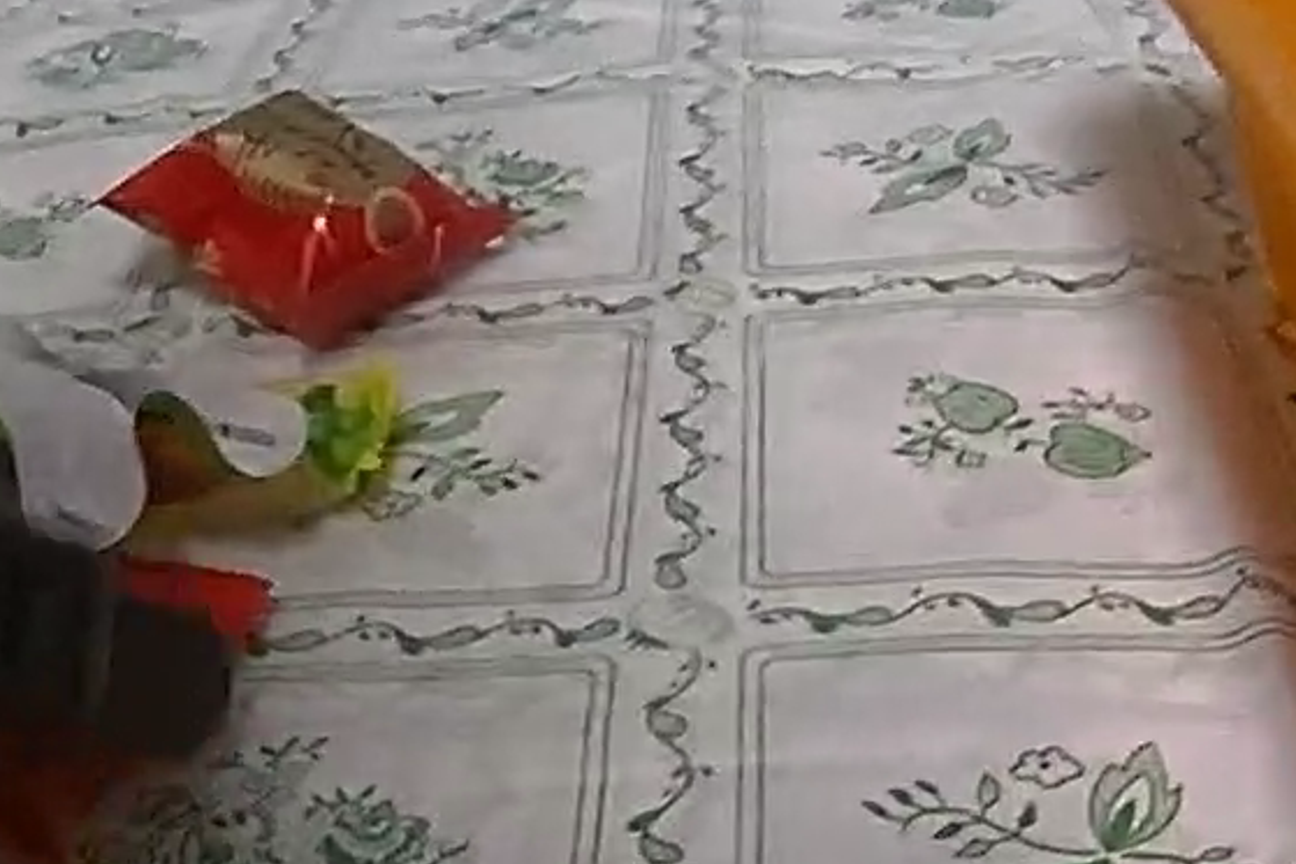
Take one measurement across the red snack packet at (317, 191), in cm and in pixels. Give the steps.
Physical span ≈ 3.9 cm
Endpoints: (250, 312), (355, 126)
Span in pixels = √((355 - 250)² + (312 - 126)²) = 214 px
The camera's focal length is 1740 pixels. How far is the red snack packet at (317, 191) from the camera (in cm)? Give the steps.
Distance from the camera = focal length × physical span / span in pixels = 1740 × 3.9 / 214 = 31.7 cm
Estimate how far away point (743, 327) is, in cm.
29.1
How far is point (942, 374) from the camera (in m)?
0.275
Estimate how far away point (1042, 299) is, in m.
0.292
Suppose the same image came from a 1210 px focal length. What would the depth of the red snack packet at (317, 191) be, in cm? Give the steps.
Distance from the camera = focal length × physical span / span in pixels = 1210 × 3.9 / 214 = 22.1 cm
